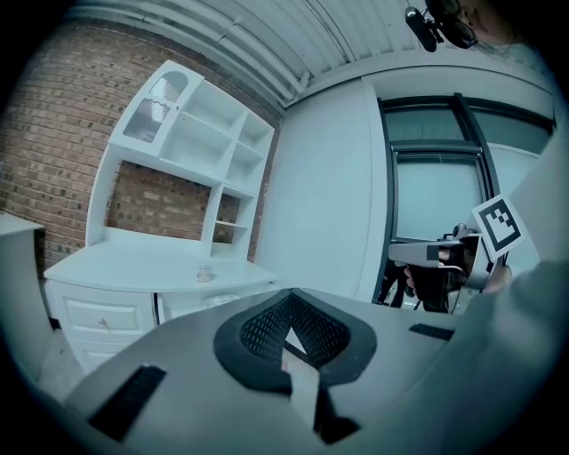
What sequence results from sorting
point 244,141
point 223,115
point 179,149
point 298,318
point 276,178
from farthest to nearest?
point 276,178
point 244,141
point 223,115
point 179,149
point 298,318

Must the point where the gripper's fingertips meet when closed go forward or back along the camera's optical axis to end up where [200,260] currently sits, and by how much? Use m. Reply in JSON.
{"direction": "forward", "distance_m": 0.577}

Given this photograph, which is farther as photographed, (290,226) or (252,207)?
(290,226)

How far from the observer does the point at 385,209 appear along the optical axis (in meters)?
0.689

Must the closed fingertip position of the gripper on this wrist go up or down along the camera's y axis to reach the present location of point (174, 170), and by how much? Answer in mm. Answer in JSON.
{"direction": "up", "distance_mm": 391}

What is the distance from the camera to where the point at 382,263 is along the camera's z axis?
2.776ft

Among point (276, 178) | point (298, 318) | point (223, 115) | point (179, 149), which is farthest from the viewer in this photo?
point (276, 178)

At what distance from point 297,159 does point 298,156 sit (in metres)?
0.032

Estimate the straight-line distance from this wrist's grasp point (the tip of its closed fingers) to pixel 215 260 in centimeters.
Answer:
81.7

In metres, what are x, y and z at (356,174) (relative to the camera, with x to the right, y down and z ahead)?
(0.496, -0.364, 0.842)

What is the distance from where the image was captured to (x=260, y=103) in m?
1.201

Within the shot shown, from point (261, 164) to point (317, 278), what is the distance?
972 millimetres

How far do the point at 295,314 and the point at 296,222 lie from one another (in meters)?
1.025

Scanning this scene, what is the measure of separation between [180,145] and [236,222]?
2.412 feet

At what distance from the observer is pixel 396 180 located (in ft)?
2.905

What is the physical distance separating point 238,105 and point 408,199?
151.4 centimetres

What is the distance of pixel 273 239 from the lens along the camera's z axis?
4.107 ft

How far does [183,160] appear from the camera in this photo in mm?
748

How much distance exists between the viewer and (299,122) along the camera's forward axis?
1303 millimetres

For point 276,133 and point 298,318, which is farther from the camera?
point 276,133

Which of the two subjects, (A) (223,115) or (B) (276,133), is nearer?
(A) (223,115)

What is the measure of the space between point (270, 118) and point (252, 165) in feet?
2.662

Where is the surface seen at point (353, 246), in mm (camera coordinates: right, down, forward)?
(428, 129, 796)

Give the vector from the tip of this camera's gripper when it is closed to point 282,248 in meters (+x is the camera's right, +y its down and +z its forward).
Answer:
(-0.041, 0.140, 1.055)

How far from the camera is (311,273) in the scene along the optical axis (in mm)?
951

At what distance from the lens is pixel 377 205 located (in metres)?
0.721

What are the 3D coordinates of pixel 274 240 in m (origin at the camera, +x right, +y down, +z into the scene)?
(-0.110, 0.131, 1.241)
